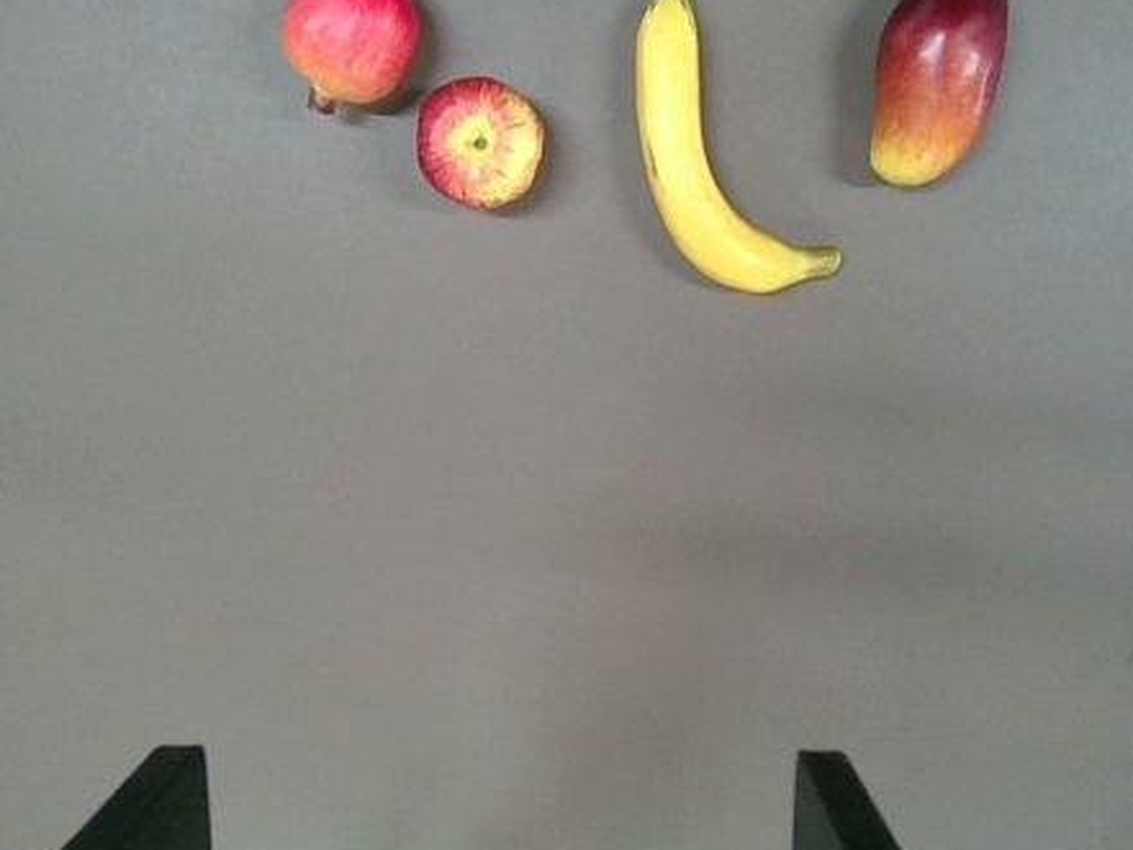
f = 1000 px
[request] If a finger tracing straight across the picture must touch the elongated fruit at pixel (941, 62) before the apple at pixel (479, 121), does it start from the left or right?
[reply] Right
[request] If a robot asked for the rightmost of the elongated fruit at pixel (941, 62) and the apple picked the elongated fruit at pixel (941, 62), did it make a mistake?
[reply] No
